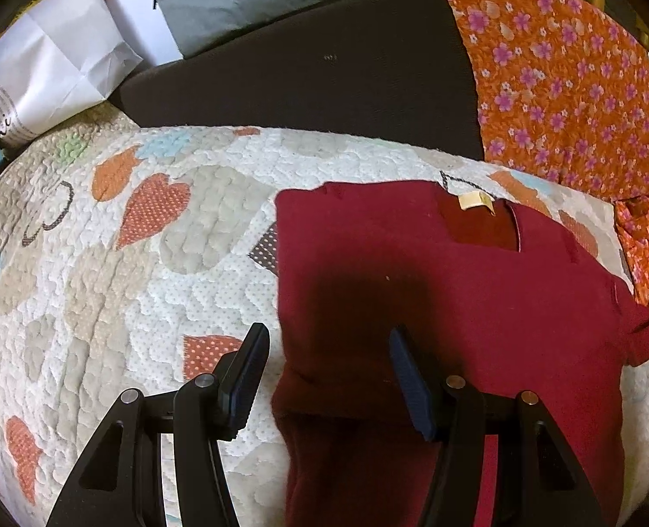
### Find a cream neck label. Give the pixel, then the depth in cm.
[475, 200], 24 centimeters

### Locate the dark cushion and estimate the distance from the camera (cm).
[309, 70], 29 centimeters

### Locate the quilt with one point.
[137, 288]

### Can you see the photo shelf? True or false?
False.

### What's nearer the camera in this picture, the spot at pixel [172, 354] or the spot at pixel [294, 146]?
The spot at pixel [172, 354].

